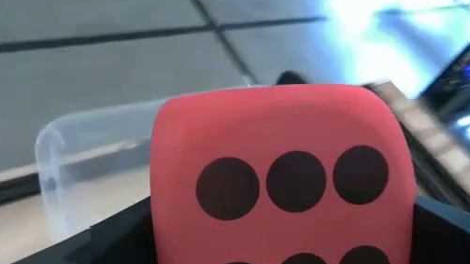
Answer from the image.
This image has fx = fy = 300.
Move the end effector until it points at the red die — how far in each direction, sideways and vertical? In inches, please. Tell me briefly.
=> Adjust 0.1 inches to the left and 0.8 inches up.
